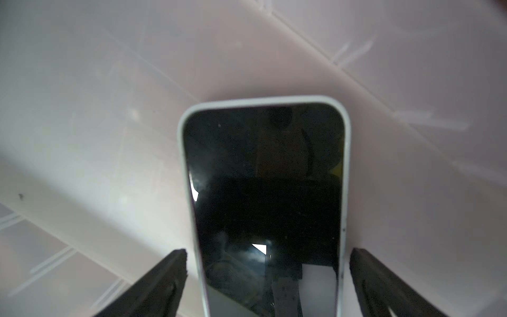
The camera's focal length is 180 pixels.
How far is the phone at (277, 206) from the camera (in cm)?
9.1
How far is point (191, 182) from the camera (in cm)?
9.1
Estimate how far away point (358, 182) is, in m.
0.093
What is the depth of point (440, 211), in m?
0.092
